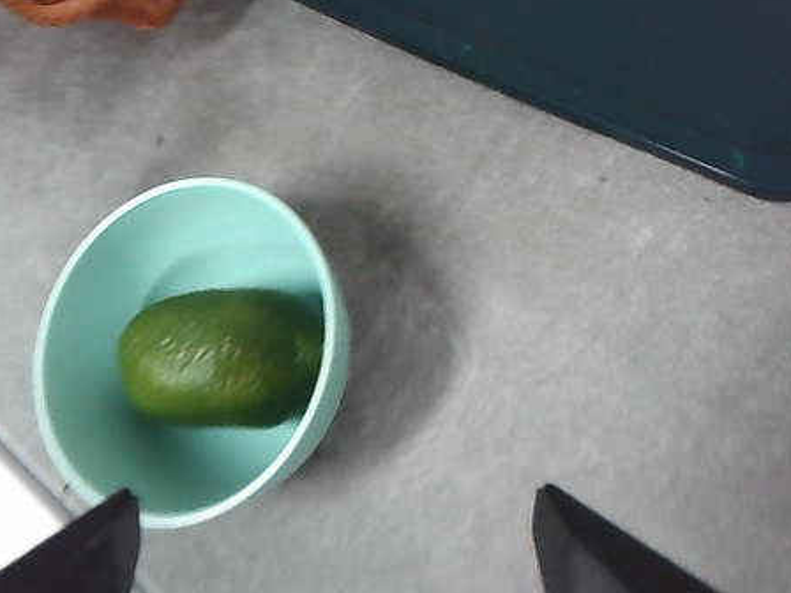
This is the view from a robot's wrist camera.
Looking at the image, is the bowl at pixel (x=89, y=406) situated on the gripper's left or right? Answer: left
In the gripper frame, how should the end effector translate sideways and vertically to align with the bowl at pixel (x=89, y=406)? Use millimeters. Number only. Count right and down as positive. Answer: -91, 63
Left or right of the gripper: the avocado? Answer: left
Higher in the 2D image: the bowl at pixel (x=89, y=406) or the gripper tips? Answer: The bowl at pixel (x=89, y=406)
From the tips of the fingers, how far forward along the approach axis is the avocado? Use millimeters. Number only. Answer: 138
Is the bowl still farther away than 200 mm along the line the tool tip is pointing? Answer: No
